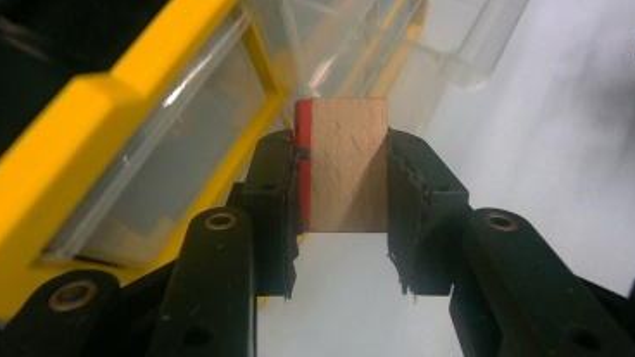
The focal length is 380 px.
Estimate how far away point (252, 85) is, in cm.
20.1
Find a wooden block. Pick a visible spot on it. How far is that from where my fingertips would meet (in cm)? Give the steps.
Where the fingertips would meet: at (335, 175), depth ≈ 11.4 cm
Wooden block: at (342, 123), depth ≈ 8.7 cm
Forward = object depth − fingertip depth = 8.7 − 11.4 = -2.7 cm
Right of the fingertips ≈ -0.1 cm
Down from the fingertips ≈ -1.4 cm
Straight-line distance = √(forward² + right² + down²) = √((-2.7)² + (-0.1)² + (-1.4)²) = 3.0 cm
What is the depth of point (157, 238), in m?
0.182
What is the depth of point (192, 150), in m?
0.180
